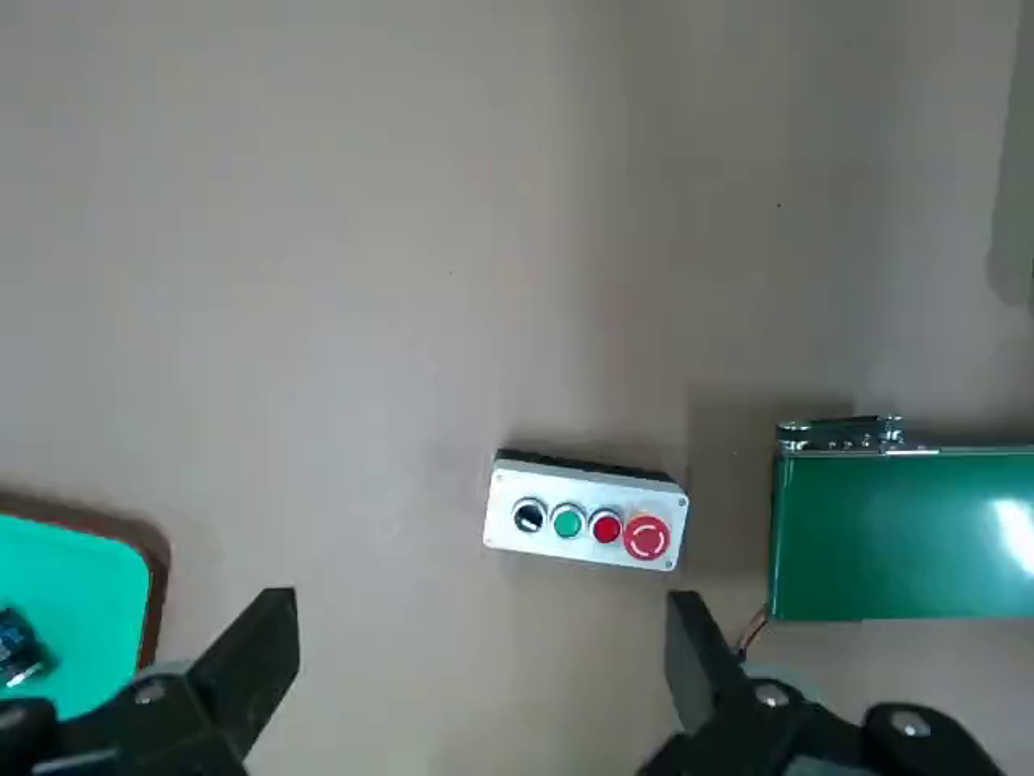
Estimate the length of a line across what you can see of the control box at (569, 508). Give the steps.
Actual size ≈ 17.1 cm
Edge pixels: (488, 497), (685, 525)
Apparent size = √((685 - 488)² + (525 - 497)²) = 199 px
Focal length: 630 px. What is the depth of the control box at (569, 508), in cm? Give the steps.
Distance = focal length · actual size / apparent size = 630 · 17.1 / 199 = 54.1 cm
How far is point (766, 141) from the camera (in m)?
0.549
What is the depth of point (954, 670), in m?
0.636
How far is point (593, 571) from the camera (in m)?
0.618
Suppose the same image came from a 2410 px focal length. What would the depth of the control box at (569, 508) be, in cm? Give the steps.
Distance = focal length · actual size / apparent size = 2410 · 17.1 / 199 = 207.1 cm
